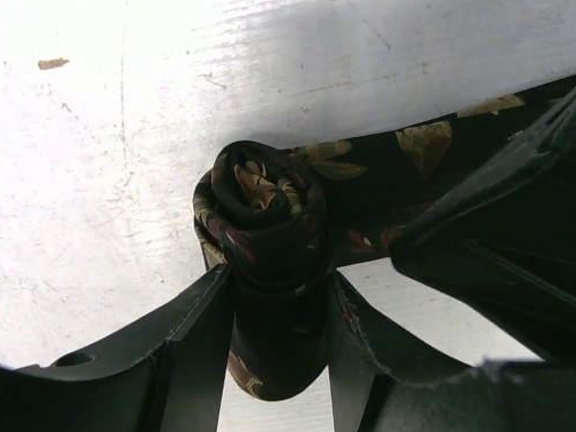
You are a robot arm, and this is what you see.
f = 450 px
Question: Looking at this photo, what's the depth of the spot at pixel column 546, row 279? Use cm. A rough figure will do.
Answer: Maybe 10cm.

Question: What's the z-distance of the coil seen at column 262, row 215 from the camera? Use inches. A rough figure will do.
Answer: The coil seen at column 262, row 215 sits about 6in away.

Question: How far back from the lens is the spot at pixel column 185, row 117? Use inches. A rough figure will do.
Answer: I'd estimate 7in.

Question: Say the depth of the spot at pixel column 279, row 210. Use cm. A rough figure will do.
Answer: 14cm from the camera.

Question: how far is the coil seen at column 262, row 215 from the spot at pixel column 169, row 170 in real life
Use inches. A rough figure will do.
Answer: Just about 3in.

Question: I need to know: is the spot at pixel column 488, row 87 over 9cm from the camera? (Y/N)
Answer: Y

